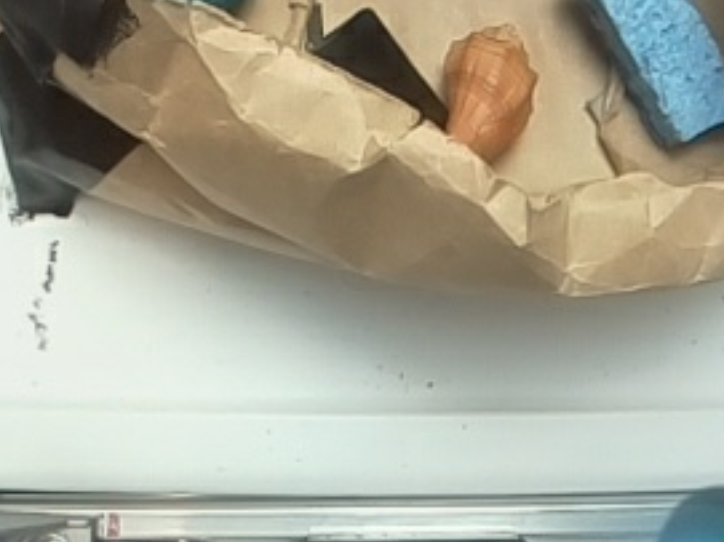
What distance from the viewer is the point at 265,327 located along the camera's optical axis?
11.19 inches

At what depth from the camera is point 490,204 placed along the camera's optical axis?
19.0cm

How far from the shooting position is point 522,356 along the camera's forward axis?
289 millimetres

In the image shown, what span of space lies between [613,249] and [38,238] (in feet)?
0.594

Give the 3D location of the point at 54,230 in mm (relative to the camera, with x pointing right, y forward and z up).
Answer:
(-100, 282, 13)

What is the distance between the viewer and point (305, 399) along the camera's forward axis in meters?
0.283

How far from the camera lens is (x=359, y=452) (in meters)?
0.283

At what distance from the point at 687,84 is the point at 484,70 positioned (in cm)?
6.3

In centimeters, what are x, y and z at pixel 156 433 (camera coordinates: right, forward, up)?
(-6.5, 27.9, -5.2)

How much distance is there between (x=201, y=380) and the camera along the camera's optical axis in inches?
11.08

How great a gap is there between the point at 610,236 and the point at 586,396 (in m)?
0.105

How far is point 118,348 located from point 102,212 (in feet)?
0.147

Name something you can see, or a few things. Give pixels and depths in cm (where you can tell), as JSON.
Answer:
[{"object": "sponge", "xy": [655, 44], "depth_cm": 27.7}, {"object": "paper nest", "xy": [281, 156]}, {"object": "white counter", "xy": [391, 345], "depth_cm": 28.6}, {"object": "shell", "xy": [487, 92], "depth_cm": 27.5}]

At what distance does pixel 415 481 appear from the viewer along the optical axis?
0.284 meters

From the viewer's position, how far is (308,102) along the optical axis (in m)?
0.188
